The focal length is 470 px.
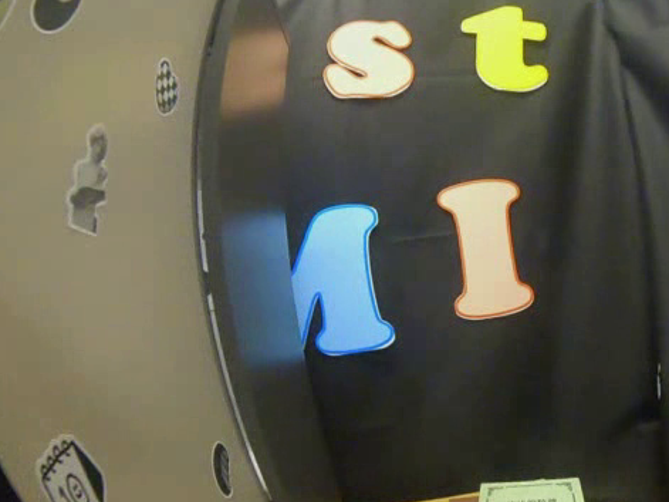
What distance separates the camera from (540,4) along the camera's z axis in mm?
950

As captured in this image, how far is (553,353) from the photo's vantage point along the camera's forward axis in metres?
0.862

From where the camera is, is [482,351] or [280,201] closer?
[280,201]

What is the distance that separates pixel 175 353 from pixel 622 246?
85.7cm

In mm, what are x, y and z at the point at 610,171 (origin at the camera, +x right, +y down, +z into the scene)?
(570, -219, 835)

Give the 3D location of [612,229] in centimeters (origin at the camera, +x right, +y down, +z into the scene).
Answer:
(56.9, -6.8, 81.4)

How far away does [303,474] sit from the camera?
0.490m

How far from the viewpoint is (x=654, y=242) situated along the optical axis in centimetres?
71.0

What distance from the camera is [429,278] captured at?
0.885 m

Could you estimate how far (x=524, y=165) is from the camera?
89.9 centimetres

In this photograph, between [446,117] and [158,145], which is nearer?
[158,145]

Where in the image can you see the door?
(33,272)

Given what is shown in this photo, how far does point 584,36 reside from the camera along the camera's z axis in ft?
3.000

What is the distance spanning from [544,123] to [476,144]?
17.6 centimetres

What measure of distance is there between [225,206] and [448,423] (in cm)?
72.5

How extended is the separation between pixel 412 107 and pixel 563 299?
1.876ft

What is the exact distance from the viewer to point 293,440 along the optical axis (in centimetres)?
49.0

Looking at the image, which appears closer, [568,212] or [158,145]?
[158,145]
